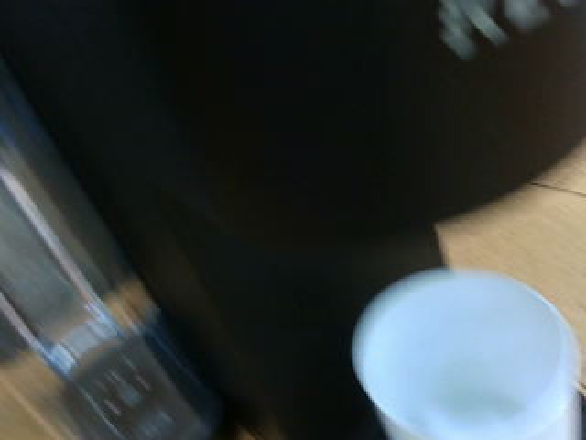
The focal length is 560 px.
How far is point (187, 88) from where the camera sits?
0.366ft

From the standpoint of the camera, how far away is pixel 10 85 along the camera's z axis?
21.1cm

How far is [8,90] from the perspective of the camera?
0.211m

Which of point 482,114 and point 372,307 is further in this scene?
point 372,307

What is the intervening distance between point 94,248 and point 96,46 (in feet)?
0.414

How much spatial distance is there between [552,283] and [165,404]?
9.65 inches

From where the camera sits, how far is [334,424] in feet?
0.858

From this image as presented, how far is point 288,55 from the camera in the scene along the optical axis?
0.096 m

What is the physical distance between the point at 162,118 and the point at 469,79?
0.225 feet

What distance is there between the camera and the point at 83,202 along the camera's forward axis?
0.239 meters

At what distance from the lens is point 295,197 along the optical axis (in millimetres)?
114

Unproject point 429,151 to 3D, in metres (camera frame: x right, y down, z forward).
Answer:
(0.023, -0.013, 0.103)

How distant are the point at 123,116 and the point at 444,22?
0.091 m

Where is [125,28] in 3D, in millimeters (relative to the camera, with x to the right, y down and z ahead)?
(-36, -39, 115)

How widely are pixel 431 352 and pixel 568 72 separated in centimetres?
15.6

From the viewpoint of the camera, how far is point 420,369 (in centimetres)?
23.7

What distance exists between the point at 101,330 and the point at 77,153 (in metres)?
0.067

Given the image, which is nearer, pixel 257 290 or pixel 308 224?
pixel 308 224

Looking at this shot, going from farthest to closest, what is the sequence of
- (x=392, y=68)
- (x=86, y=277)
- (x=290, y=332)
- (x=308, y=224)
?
(x=290, y=332) → (x=86, y=277) → (x=308, y=224) → (x=392, y=68)

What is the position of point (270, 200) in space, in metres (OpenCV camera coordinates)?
(-0.007, -0.004, 0.118)

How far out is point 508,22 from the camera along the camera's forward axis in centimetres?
9.5

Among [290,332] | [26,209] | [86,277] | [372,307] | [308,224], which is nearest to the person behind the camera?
[308,224]

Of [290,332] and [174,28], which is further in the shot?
[290,332]
